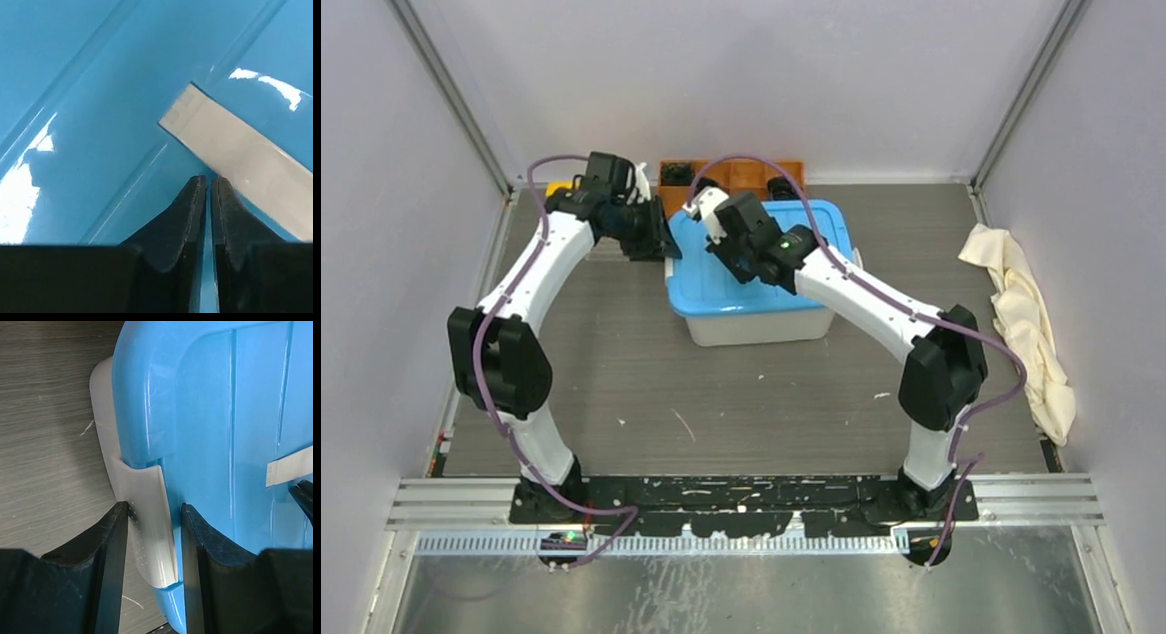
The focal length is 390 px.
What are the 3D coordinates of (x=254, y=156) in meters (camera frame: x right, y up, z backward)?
(0.037, 0.000, -0.142)

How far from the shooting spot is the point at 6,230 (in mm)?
141

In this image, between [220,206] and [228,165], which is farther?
[228,165]

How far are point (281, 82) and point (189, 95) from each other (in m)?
0.04

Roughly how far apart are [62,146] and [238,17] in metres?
0.08

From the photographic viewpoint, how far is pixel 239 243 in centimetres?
8.1

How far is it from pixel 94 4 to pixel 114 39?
0.01 metres

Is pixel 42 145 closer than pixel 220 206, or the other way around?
pixel 220 206

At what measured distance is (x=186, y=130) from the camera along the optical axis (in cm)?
13.9

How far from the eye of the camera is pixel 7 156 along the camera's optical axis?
0.14 metres

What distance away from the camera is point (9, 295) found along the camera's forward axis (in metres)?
0.03

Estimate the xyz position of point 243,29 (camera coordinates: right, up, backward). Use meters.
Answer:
(0.031, 0.046, -0.134)

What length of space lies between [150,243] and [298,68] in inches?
3.62

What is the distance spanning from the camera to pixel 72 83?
134 millimetres

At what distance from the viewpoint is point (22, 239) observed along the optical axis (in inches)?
5.68

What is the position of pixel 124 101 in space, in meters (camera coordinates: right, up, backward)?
(-0.011, 0.019, -0.136)

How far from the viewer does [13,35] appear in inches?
5.13

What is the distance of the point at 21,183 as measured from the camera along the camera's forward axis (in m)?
0.14

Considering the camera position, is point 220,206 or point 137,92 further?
point 137,92

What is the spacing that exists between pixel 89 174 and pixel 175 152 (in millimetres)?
31

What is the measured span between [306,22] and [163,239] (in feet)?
0.33
